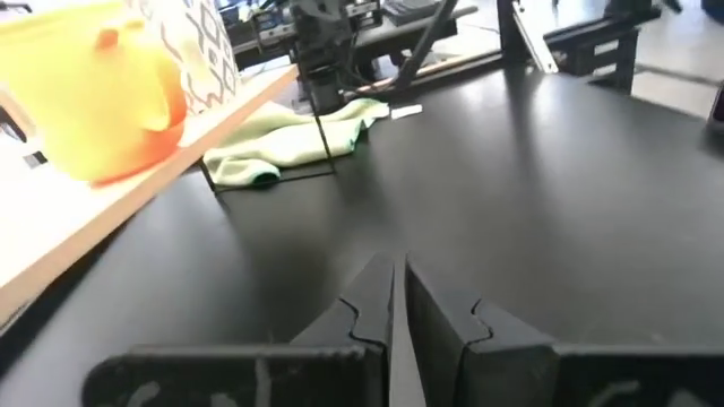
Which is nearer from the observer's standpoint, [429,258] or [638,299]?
[638,299]

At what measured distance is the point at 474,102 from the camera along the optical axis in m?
0.582

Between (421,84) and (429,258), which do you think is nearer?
(429,258)

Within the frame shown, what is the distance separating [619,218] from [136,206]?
0.342m

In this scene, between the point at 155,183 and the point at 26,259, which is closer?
the point at 26,259

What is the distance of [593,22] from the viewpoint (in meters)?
0.728

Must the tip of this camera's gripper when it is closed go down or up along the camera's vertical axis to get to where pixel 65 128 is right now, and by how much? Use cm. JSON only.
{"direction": "up", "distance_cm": 6.2}

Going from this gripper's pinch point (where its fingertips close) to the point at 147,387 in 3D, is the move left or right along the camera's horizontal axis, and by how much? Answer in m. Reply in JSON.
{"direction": "left", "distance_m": 0.032}

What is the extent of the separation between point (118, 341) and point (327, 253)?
0.686 ft

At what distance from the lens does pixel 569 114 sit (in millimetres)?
457

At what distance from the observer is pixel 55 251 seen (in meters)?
0.169

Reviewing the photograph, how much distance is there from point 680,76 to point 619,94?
2.780 meters

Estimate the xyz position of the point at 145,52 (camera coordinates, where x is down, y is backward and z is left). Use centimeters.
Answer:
(-8.1, -18.9, 11.4)

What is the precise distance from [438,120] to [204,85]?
1.141 feet

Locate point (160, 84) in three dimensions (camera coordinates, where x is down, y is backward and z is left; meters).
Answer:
(-0.066, -0.196, 0.111)

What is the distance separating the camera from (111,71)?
0.195 m

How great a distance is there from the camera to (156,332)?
331 mm

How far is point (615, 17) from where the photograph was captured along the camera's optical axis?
71.2 centimetres

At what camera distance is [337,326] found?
0.207 feet

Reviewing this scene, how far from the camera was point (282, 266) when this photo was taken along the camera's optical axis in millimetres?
363

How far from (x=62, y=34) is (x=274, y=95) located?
0.693 feet

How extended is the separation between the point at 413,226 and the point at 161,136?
8.90 inches

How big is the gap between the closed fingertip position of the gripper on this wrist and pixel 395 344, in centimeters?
15.6

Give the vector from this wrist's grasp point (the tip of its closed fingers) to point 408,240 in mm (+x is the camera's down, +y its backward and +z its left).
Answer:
(11, -231, -31)

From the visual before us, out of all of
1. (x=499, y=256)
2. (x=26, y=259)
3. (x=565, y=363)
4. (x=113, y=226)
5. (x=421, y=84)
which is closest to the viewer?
(x=565, y=363)

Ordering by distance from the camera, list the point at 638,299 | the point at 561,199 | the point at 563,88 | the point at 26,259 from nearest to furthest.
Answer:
the point at 26,259, the point at 638,299, the point at 561,199, the point at 563,88

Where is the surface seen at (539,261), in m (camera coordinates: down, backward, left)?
(0.041, -0.274, -0.131)
